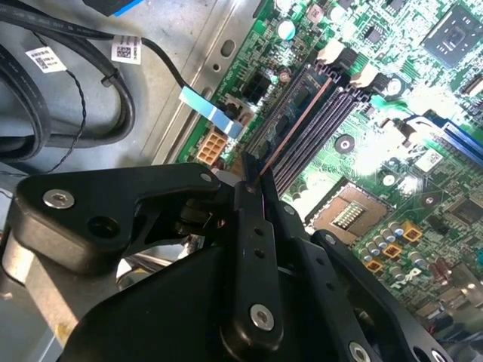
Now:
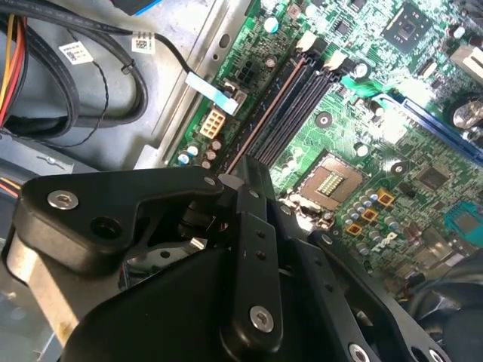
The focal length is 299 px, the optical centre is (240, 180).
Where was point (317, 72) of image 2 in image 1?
[340, 89]
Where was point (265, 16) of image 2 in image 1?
[278, 19]
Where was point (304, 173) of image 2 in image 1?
[318, 203]
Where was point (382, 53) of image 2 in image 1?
[420, 66]
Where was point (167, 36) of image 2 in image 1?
[157, 41]
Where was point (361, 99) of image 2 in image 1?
[391, 121]
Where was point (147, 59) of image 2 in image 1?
[134, 68]
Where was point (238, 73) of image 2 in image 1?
[244, 88]
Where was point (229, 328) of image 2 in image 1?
on the gripper
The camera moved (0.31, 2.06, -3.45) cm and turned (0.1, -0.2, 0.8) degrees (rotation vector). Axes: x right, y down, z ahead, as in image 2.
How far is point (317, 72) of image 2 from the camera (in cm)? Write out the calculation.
In image 1: (340, 89)
Lens distortion: small
Corrected for the turn = (340, 89) rotated by (-0.1, 0.2, -0.8) degrees = (340, 88)
Parallax in x = 340 - 317 = 23 px
Pixels from centre = 340 - 240 = 100 px
Depth = (focal length × move right - pixels from centre × move ahead) / parallax = (299 × 0.31 - 100 × (-3.45)) / 23 = (92.69 - (-345)) / 23 = 437.69 / 23 = 19.0 cm
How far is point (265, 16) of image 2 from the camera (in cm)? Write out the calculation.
In image 1: (278, 19)
Lens distortion: small
Corrected for the turn = (278, 19) rotated by (-0.1, 0.2, -0.8) degrees = (277, 19)
Parallax in x = 277 - 265 = 12 px
Pixels from centre = 277 - 240 = 37 px
Depth = (focal length × move right - pixels from centre × move ahead) / parallax = (299 × 0.31 - 37 × (-3.45)) / 12 = (92.69 - (-127.65)) / 12 = 220.34 / 12 = 18.4 cm
